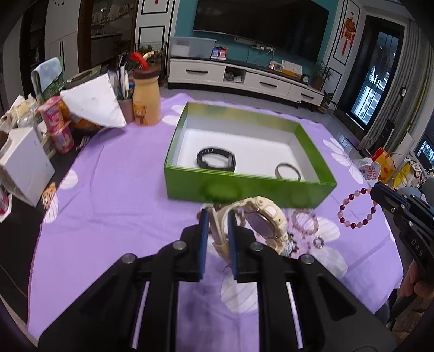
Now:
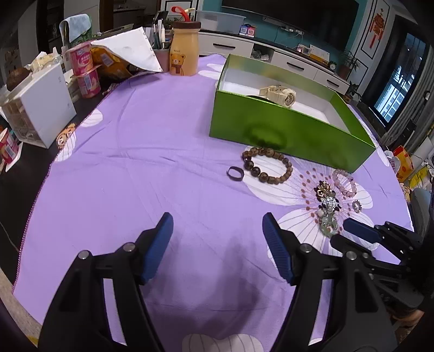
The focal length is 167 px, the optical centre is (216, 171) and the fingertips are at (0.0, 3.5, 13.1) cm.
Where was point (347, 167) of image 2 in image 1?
[310, 203]
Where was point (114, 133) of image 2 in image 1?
[88, 197]
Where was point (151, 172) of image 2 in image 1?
[122, 236]
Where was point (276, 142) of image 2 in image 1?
[230, 195]
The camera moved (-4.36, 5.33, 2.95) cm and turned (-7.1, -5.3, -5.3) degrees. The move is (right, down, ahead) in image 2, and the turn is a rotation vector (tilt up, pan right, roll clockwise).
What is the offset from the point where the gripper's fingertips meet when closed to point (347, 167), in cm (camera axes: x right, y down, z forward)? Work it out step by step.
Same point in image 1: (310, 203)
Lens distortion: too large to triangulate
Depth by eye ≈ 22.9 cm
Right of the camera ≈ 23.3 cm
Down from the camera ≈ -0.7 cm
From the fingertips = (right, down, depth) − fingertips = (23.3, -0.7, 22.9) − (0.0, 3.5, 13.1) = (23.3, -4.2, 9.8) cm
Between the fingers? no
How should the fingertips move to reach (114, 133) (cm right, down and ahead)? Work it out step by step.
Same point in image 1: (88, 197)
Lens distortion: too large to triangulate
Depth by eye ≈ 20.7 cm
Right of the camera ≈ -15.1 cm
Down from the camera ≈ -5.7 cm
From the fingertips = (right, down, depth) − fingertips = (-15.1, -5.7, 20.7) − (0.0, 3.5, 13.1) = (-15.1, -9.2, 7.6) cm
Between the fingers? no
